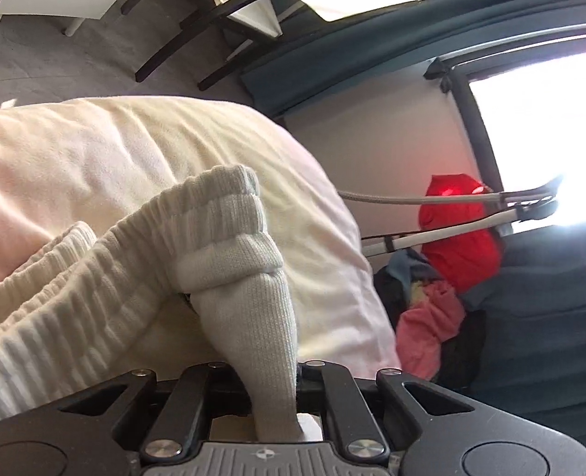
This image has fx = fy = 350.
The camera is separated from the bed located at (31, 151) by one hundred sixty-two millimetres.
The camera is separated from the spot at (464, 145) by one thousand three hundred forty-five millimetres.
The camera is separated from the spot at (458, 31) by one thousand one hundred fifty-six millimetres.
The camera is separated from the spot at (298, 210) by three hundred thirty-five millimetres.
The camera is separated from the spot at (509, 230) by one thousand two hundred seventy-one millimetres.
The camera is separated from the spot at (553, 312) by one thousand two hundred nine millimetres.
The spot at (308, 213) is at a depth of three hundred forty-four millimetres.
